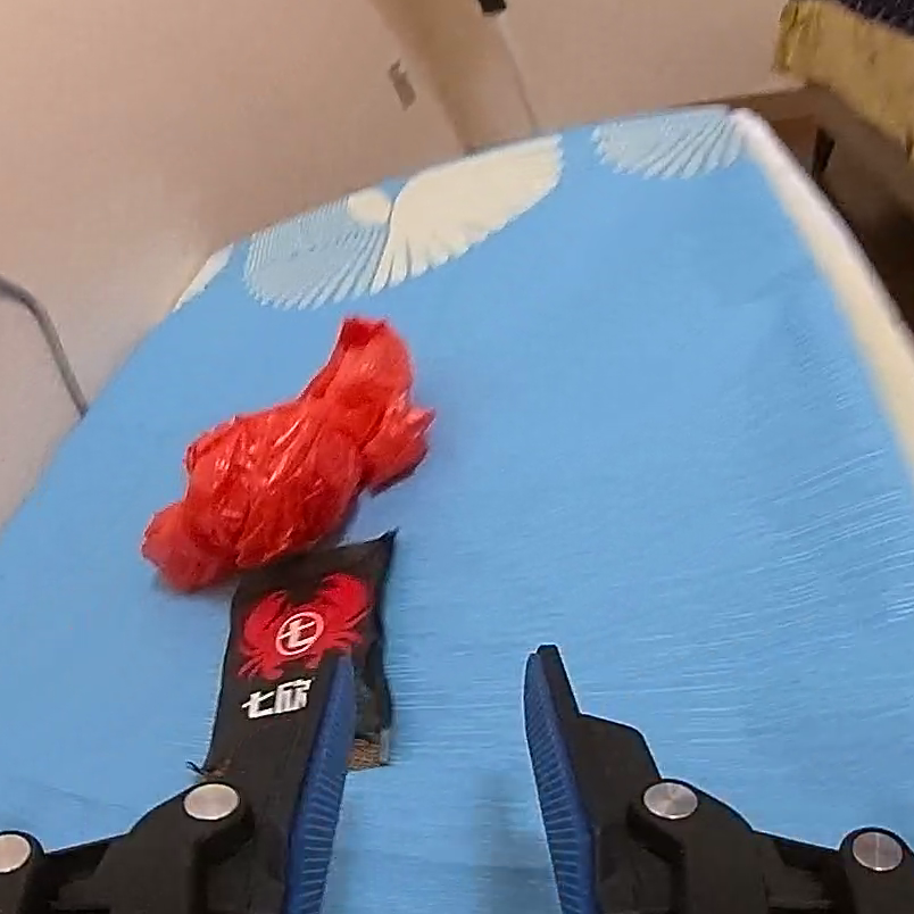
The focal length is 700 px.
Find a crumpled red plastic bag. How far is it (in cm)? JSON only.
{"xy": [289, 472], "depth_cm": 22.4}
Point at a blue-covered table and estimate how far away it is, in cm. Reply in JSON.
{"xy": [722, 438], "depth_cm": 21.3}
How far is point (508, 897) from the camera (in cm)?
14.0
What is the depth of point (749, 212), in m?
0.30
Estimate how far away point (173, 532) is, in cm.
24.5
